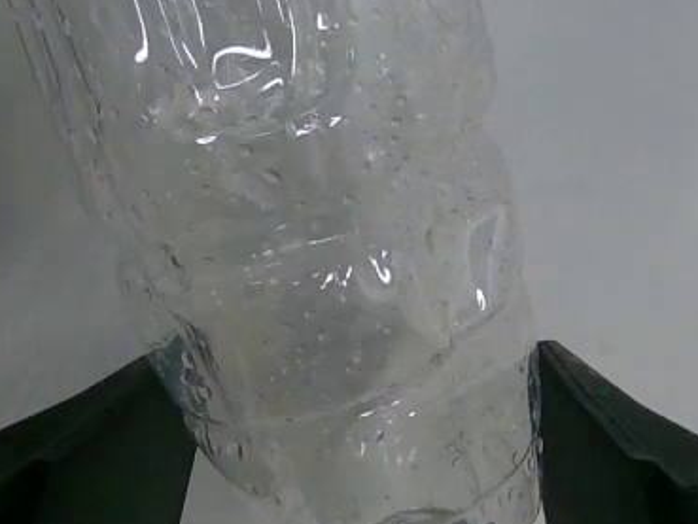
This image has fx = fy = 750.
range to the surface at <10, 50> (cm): 15.0
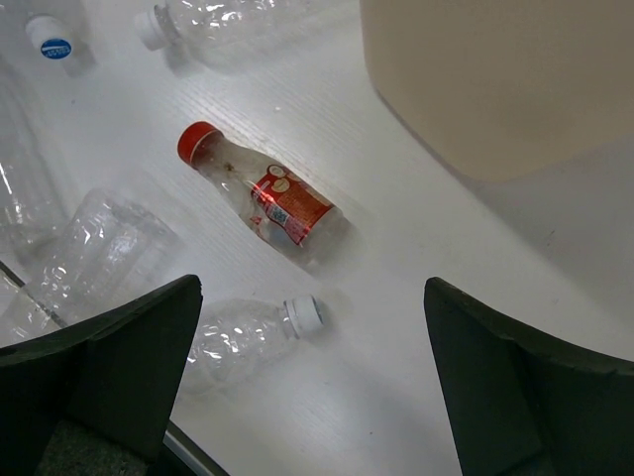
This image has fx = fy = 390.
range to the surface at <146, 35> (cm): 33.1
